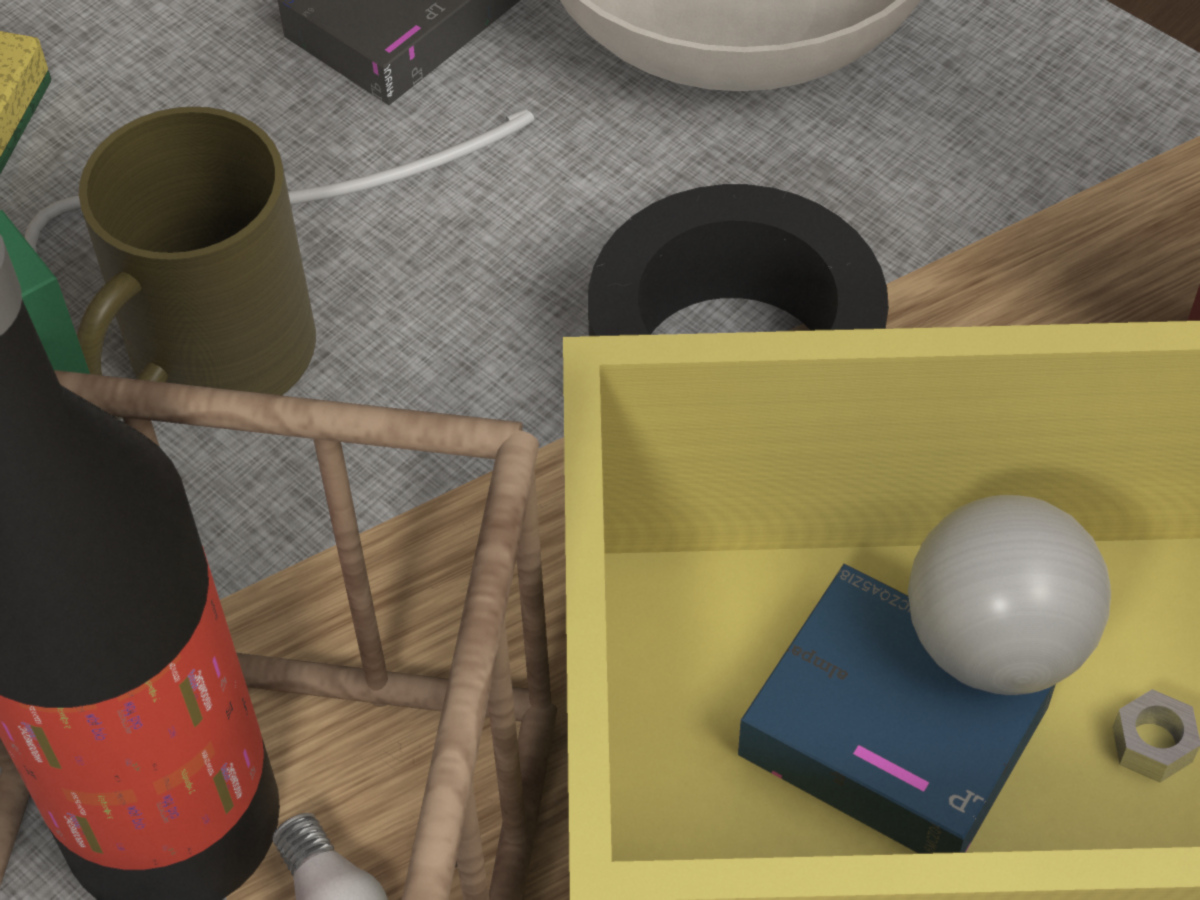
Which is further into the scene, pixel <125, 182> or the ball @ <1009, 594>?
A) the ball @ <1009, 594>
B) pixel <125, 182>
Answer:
B) pixel <125, 182>
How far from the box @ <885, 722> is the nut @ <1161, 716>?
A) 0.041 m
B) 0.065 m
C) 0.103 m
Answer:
C) 0.103 m
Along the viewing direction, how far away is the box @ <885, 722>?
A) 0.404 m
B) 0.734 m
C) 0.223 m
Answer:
B) 0.734 m
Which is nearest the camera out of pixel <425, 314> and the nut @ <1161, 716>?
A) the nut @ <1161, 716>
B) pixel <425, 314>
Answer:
A) the nut @ <1161, 716>
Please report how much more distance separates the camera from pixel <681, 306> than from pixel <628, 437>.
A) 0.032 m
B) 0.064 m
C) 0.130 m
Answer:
C) 0.130 m
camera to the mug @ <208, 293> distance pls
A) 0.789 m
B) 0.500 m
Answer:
A) 0.789 m
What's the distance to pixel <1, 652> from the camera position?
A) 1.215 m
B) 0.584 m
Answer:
B) 0.584 m
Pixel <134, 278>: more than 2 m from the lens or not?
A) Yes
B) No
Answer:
B) No
